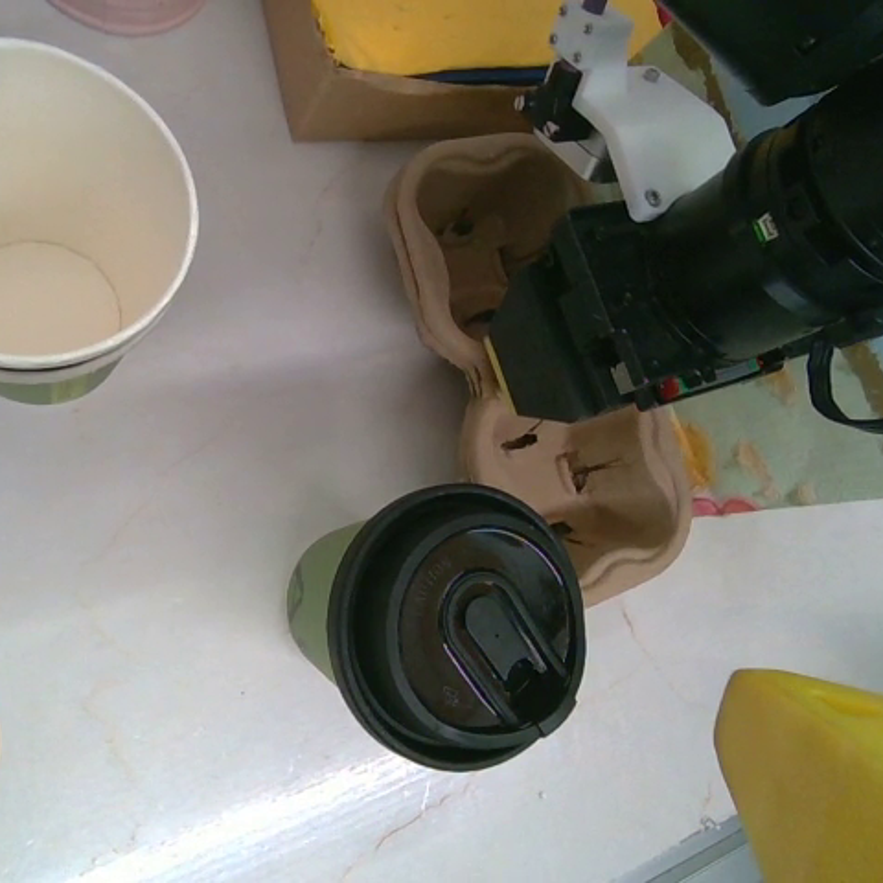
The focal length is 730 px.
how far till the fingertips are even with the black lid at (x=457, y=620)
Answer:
~10.2 cm
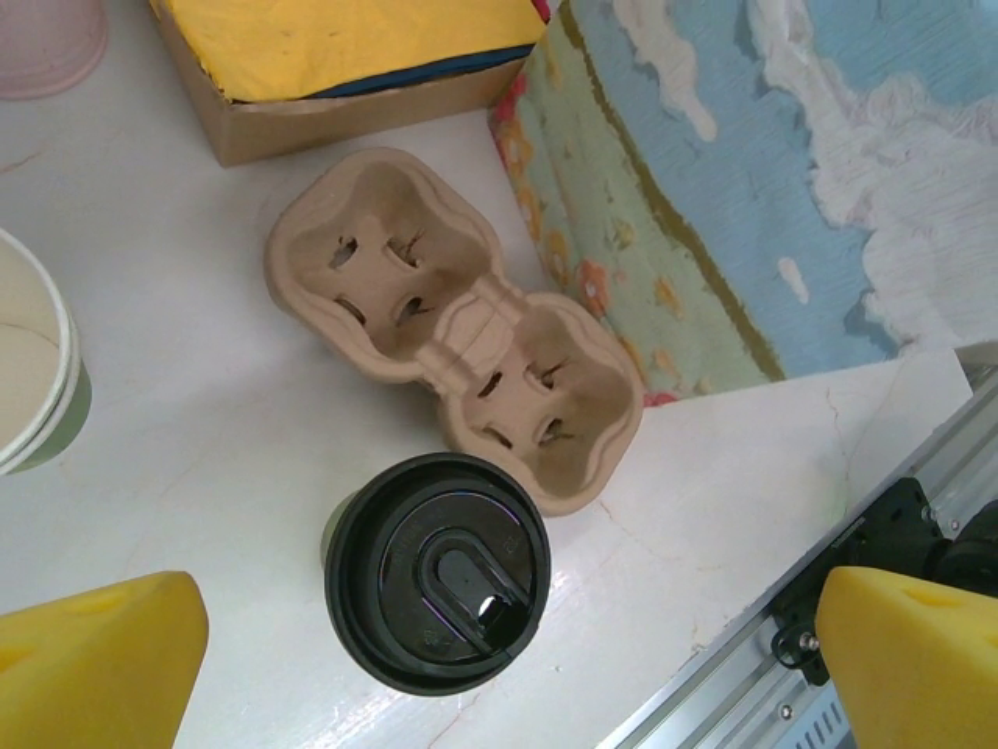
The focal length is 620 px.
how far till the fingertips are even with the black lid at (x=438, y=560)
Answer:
~9.9 cm
